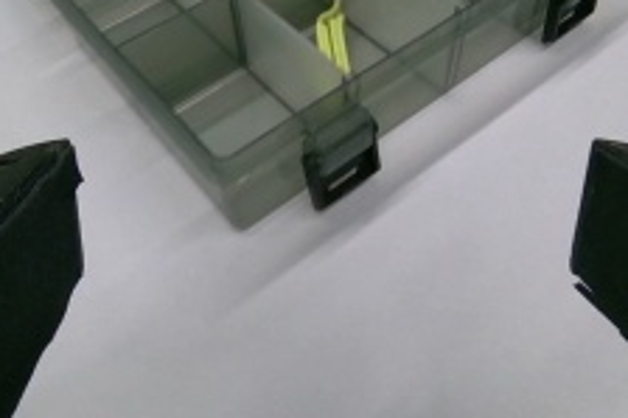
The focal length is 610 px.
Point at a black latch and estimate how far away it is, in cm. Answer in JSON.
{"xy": [340, 158], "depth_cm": 18.7}
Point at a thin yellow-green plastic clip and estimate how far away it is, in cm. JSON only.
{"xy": [329, 23], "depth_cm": 24.5}
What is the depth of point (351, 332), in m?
0.178
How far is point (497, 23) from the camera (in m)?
0.217
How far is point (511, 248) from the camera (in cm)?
19.0
